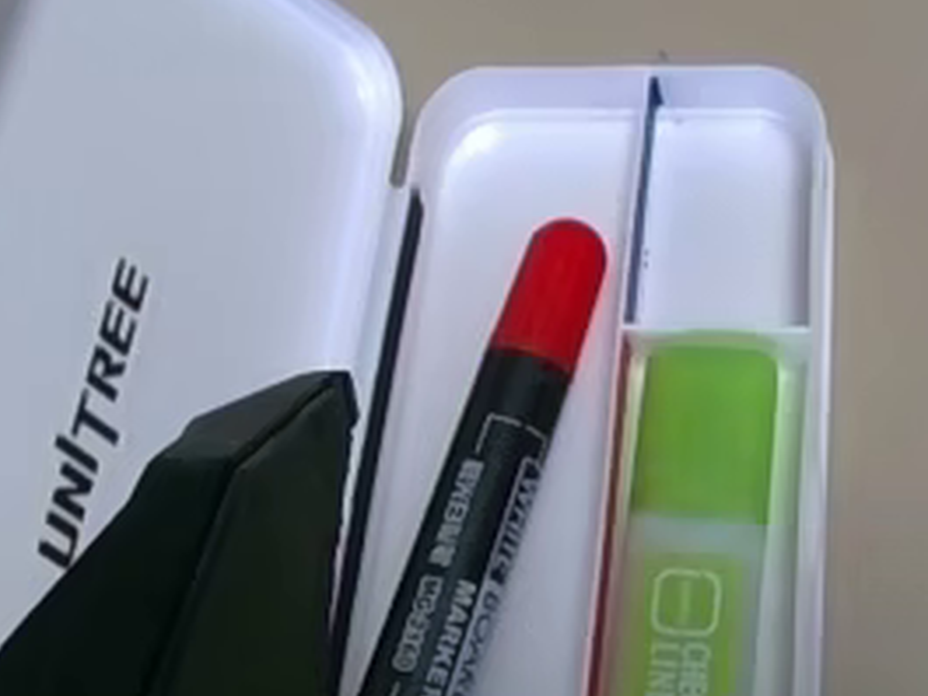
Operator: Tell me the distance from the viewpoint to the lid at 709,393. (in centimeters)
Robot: Roughly 25.9 centimeters
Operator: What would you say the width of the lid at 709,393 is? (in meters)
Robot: Roughly 0.025 meters
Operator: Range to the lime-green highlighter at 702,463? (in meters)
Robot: Roughly 0.253 meters
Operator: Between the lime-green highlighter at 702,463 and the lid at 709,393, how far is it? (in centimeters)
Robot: Roughly 1.4 centimeters
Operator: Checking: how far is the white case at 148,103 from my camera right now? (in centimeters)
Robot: Roughly 24.5 centimeters
